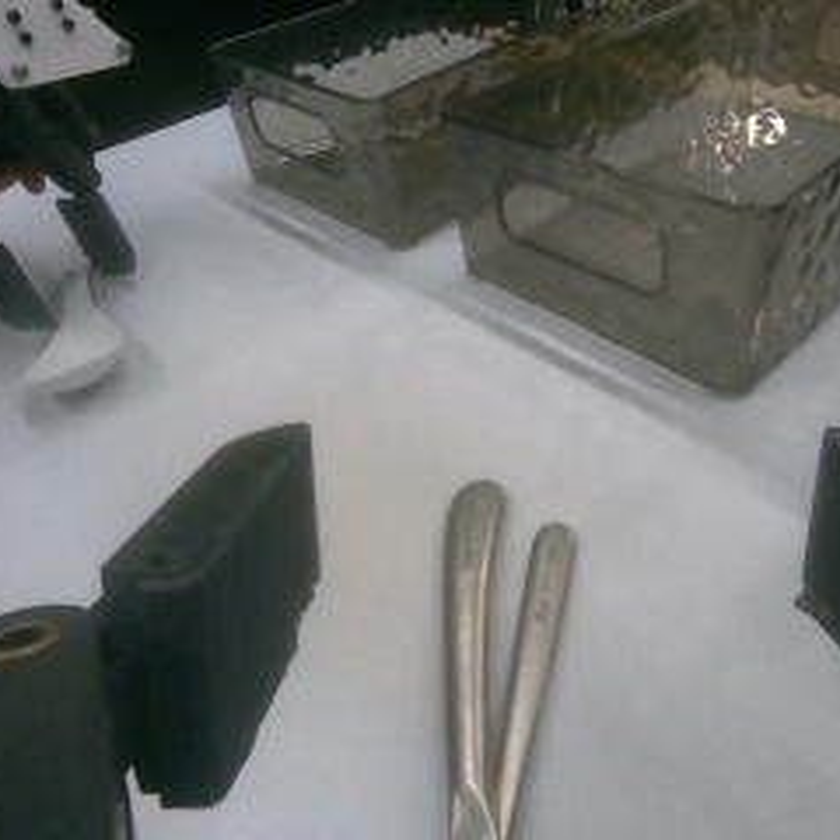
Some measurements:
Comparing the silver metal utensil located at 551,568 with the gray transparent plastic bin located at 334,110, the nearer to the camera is the silver metal utensil.
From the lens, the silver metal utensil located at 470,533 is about 241 mm away.
